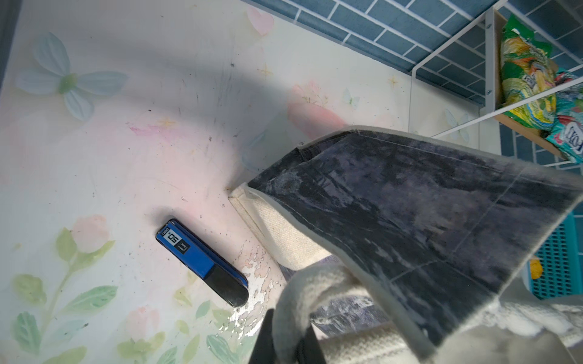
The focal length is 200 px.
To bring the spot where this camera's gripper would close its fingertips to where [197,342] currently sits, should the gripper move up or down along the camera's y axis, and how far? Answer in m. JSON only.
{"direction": "down", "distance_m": 0.147}

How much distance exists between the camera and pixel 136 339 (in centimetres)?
27.9

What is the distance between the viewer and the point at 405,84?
1.733 ft

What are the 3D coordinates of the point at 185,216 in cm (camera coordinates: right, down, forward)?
(-15.1, 2.5, 31.5)

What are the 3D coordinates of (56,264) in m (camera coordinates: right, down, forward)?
(-0.289, 0.076, 0.259)

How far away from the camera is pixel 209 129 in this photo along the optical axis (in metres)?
0.342

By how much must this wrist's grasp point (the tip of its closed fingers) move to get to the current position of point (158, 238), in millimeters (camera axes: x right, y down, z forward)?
(-165, -3, 177)

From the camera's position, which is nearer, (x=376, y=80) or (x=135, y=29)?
(x=135, y=29)

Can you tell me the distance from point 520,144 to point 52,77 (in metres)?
1.145

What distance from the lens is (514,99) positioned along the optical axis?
0.326 meters

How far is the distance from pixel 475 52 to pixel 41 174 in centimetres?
85.4

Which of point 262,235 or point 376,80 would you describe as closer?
point 262,235

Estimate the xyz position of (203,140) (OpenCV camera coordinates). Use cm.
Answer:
(-13.3, -9.0, 33.7)

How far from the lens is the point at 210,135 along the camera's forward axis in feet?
1.120

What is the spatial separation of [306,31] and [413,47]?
0.266 m

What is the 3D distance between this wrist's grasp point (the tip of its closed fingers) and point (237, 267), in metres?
0.256

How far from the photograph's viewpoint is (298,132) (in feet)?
1.314

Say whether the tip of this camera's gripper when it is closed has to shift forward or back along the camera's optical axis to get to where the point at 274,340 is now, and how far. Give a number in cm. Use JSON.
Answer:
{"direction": "back", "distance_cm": 2.4}

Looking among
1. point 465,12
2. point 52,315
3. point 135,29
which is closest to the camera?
point 52,315

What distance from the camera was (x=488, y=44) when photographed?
0.372 m

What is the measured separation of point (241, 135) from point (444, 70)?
580 mm

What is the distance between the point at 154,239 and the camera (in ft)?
0.977

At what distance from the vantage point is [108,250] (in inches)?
10.95

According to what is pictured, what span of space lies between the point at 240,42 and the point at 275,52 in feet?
0.221

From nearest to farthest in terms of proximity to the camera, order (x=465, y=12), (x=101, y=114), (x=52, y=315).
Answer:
(x=52, y=315), (x=101, y=114), (x=465, y=12)

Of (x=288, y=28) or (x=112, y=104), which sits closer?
(x=112, y=104)

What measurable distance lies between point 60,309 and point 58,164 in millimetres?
175
